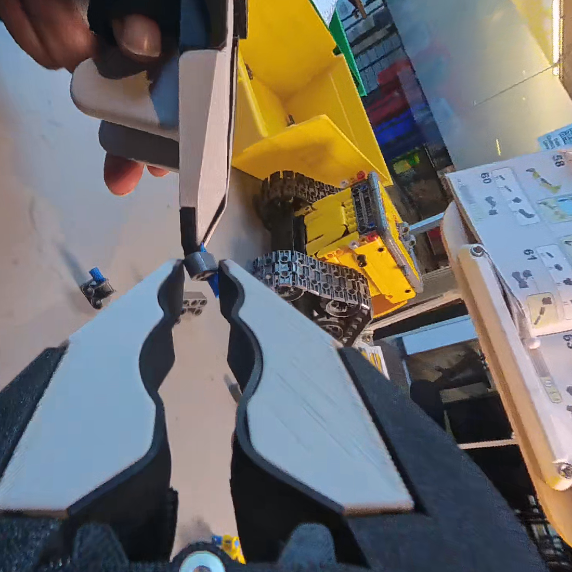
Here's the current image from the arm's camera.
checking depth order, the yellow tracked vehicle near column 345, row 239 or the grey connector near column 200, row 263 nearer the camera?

Should be the grey connector.

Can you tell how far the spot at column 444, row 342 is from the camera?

Close to 391.8 centimeters.

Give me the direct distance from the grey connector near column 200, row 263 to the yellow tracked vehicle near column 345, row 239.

Straight line: 24.6 centimeters.

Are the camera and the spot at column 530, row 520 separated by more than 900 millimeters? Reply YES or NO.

YES.

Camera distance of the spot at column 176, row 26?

Depth: 14.7 centimeters.

